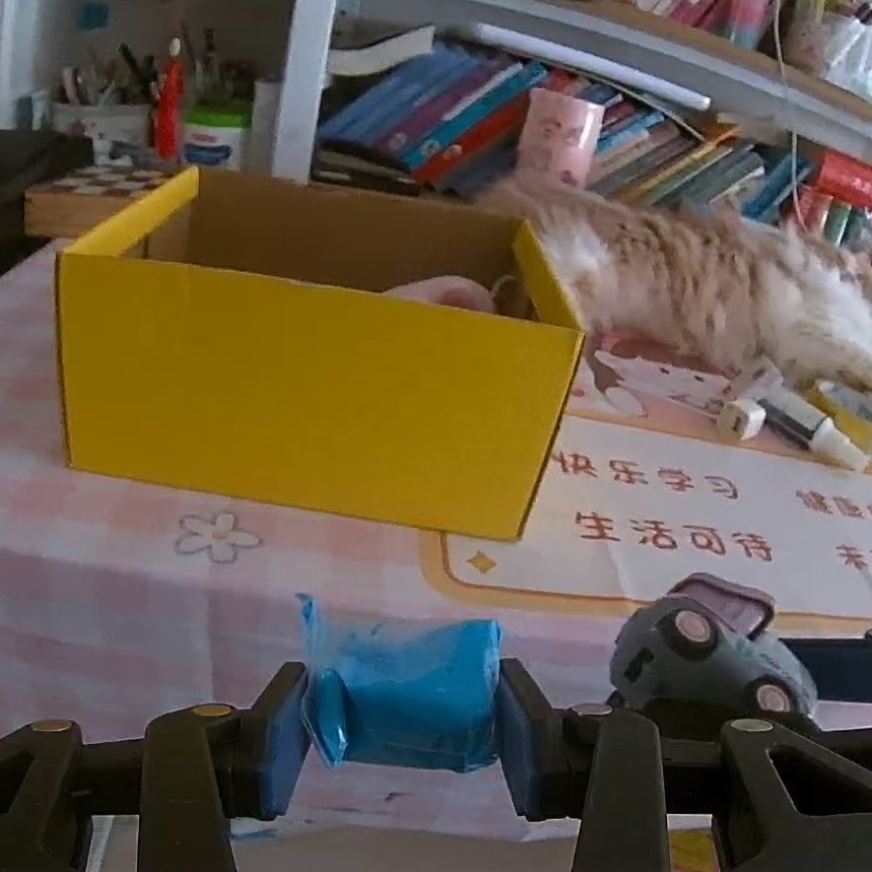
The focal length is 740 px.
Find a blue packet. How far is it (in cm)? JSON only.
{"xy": [395, 693], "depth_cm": 12.7}
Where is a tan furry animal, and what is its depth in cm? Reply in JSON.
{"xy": [724, 289], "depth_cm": 63.5}
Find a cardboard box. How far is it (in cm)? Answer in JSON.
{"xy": [232, 346], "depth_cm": 30.7}
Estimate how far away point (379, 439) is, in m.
0.333
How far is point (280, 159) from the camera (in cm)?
73.8
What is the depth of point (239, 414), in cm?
32.7
